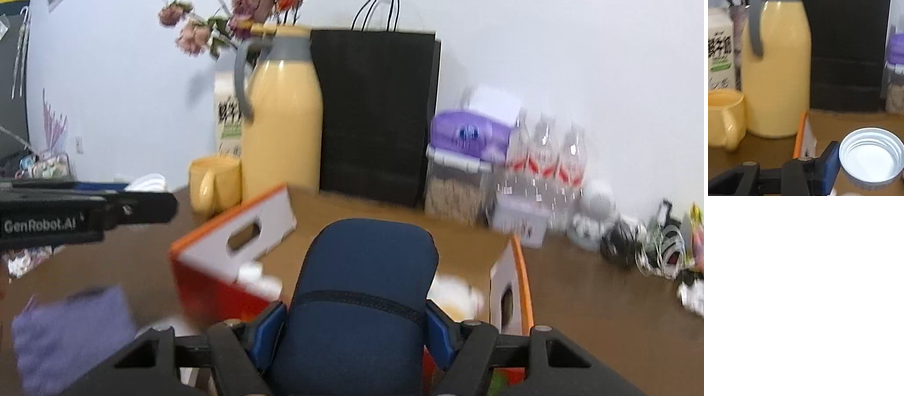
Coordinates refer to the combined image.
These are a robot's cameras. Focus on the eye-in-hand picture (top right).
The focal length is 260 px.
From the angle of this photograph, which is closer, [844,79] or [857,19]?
[857,19]

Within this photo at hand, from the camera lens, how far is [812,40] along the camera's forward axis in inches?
22.48

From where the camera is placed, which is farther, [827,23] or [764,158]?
[827,23]

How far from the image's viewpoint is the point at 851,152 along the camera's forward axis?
0.14 metres

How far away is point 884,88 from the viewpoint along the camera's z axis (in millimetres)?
613

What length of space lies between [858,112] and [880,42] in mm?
175

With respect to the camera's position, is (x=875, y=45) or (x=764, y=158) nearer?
(x=764, y=158)

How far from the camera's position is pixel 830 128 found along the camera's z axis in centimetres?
44.0

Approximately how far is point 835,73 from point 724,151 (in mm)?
305

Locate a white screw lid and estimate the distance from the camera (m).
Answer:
[872,159], 0.132 m

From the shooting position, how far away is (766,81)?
0.45 metres

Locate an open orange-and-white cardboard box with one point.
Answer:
[804,140]

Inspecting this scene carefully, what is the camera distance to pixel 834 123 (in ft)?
1.43

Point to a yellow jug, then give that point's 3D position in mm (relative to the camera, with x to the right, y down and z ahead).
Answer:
(777, 69), at (-52, -50, 444)

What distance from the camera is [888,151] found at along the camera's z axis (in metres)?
0.13

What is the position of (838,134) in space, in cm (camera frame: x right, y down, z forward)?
(5.6, 6.5, 44.3)

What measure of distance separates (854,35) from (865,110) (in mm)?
183

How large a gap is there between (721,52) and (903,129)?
1.335 ft

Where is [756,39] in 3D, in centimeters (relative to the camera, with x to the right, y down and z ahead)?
(-8.2, -9.1, 40.0)

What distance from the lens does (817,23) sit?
1.828ft
